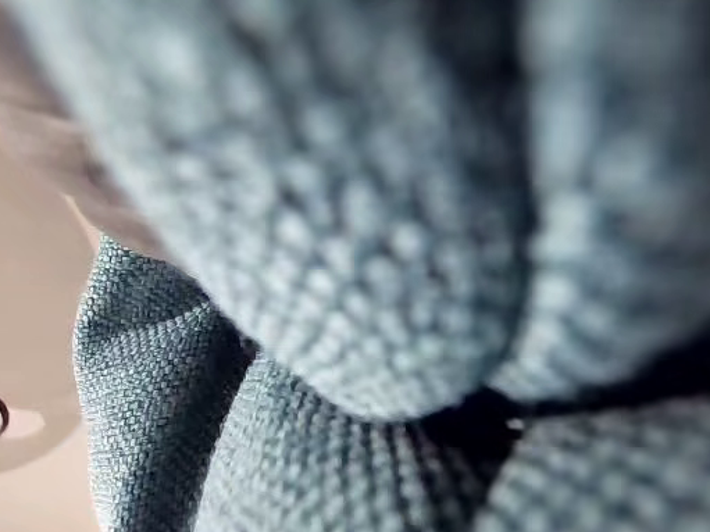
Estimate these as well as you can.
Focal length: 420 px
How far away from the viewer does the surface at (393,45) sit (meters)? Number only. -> 0.048
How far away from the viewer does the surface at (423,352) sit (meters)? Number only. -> 0.061
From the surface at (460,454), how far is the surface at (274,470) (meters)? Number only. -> 0.031
